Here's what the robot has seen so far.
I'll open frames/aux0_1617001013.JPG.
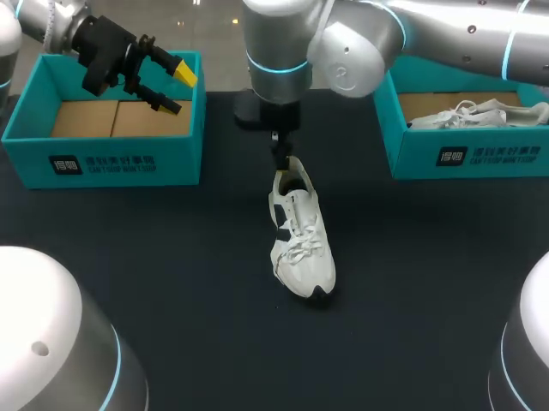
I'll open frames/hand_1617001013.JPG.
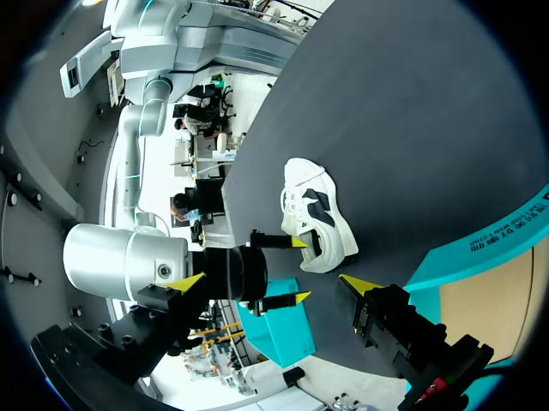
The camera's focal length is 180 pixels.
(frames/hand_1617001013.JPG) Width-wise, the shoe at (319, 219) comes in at 132 mm.
